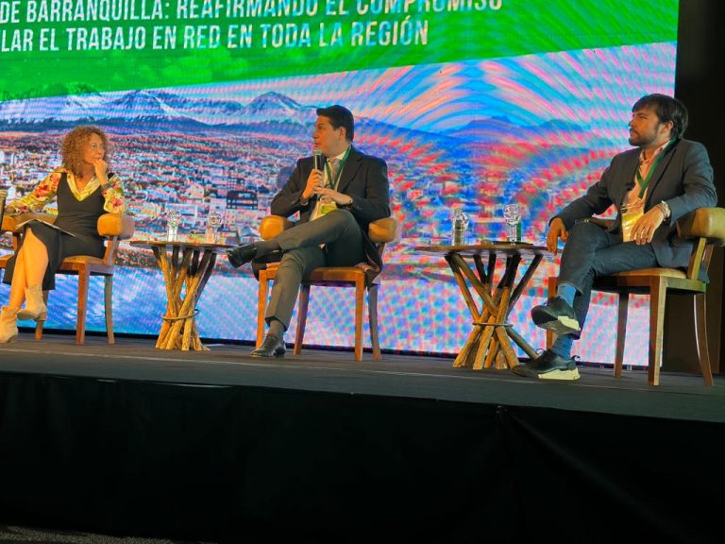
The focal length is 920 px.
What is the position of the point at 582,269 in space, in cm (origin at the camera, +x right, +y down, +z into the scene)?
(84, -1, 350)

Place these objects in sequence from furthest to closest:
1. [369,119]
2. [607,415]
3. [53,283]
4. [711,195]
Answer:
[369,119], [53,283], [711,195], [607,415]

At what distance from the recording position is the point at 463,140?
543 cm

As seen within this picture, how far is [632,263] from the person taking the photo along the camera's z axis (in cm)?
364

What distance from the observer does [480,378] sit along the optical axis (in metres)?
3.14

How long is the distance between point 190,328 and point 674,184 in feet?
8.12

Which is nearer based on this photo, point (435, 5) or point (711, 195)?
point (711, 195)

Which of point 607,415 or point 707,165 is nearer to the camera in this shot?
point 607,415

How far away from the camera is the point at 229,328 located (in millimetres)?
5766

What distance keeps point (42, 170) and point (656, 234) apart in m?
4.19

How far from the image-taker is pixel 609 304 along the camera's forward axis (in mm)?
5289

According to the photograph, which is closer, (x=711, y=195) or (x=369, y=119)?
(x=711, y=195)

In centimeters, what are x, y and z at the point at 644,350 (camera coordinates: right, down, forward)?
(159, 44, 519)

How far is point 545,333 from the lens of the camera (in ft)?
17.7

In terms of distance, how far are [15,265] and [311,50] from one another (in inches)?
88.5

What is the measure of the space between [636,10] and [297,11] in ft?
6.63

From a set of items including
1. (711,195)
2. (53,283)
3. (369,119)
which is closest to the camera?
(711,195)

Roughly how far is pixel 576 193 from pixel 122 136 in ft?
9.64

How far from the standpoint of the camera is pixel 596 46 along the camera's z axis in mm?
5281

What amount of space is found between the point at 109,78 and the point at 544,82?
111 inches

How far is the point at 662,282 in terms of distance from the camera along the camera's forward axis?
358cm

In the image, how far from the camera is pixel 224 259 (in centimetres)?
589

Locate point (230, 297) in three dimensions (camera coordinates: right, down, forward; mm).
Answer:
(-831, 158, 5801)
